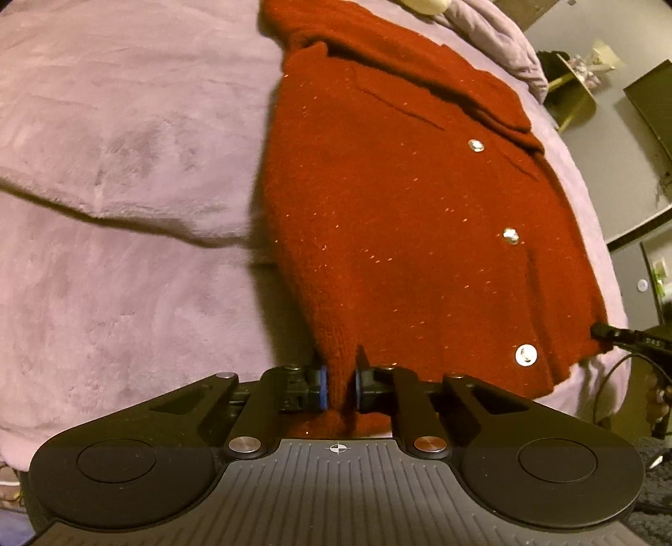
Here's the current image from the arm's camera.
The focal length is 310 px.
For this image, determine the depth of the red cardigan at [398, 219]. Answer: Maybe 19.8 centimeters.
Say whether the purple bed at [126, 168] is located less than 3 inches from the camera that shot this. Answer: No
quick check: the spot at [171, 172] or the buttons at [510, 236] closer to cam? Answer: The spot at [171, 172] is closer.
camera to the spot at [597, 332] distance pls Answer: Roughly 29.9 centimeters.
